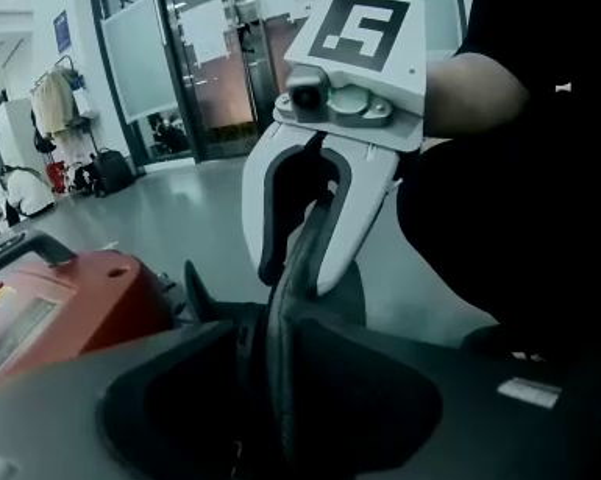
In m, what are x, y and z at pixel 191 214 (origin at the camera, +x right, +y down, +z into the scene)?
(-0.542, -0.121, 1.090)

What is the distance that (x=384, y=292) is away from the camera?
618 millimetres

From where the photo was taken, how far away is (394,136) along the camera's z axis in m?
0.135

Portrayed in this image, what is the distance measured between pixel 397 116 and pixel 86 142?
8.875 feet

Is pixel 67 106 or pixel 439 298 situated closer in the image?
pixel 439 298

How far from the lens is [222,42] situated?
1334 millimetres

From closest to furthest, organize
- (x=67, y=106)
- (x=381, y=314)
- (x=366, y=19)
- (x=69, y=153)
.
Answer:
(x=366, y=19) < (x=381, y=314) < (x=67, y=106) < (x=69, y=153)

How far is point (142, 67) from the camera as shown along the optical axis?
4.828 ft

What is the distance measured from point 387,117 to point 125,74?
259.5 cm

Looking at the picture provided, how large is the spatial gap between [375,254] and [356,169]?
2.090ft

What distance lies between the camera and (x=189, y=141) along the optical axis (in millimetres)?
1775

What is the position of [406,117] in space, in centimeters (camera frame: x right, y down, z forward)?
(6.9, -7.5, 13.4)

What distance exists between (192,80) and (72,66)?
3.856ft

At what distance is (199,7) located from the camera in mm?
1161

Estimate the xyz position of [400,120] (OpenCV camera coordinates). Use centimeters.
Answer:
(6.5, -7.4, 13.5)

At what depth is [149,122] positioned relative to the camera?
5.907 ft

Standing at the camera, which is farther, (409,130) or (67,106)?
(67,106)

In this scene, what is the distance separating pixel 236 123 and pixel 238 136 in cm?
10.5

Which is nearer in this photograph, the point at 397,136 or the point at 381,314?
the point at 397,136

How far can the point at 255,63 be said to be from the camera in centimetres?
141.3

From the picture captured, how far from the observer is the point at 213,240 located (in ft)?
2.907

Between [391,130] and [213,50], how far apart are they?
6.466 feet

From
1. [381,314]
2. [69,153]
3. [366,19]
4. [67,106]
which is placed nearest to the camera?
[366,19]
